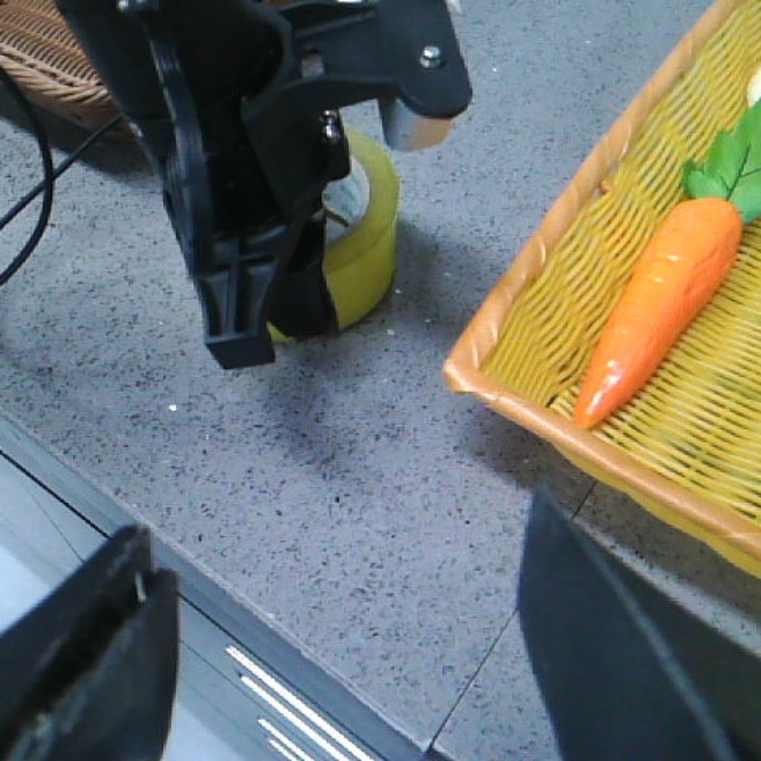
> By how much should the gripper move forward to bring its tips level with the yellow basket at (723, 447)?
About 21.1 cm.
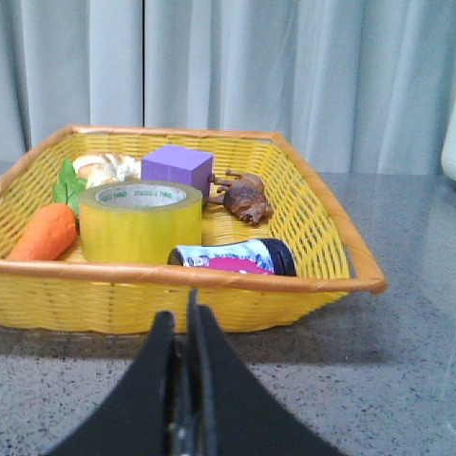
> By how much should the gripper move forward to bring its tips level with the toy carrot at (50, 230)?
About 26.1 cm.
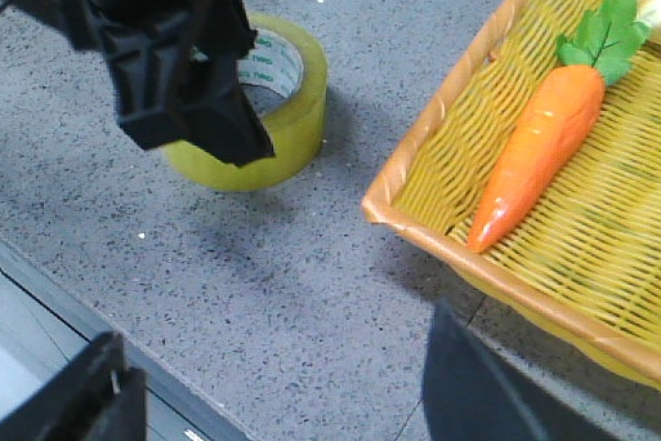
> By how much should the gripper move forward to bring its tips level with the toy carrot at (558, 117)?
About 25.7 cm.
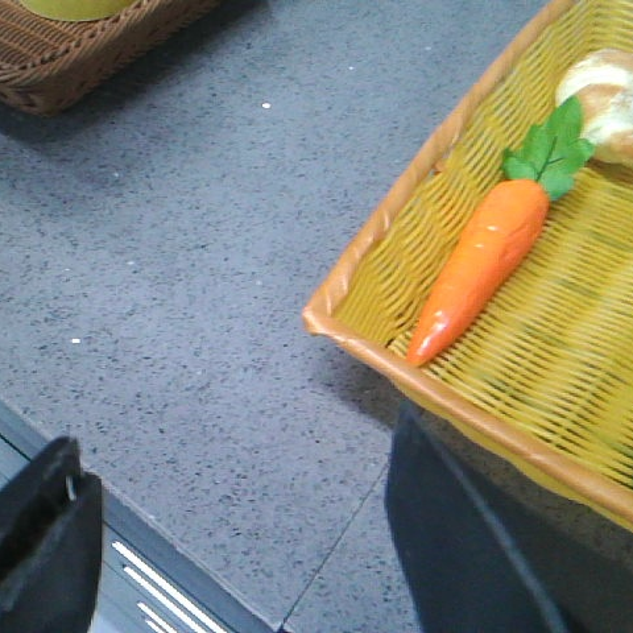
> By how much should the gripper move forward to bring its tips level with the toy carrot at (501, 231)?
About 26.2 cm.
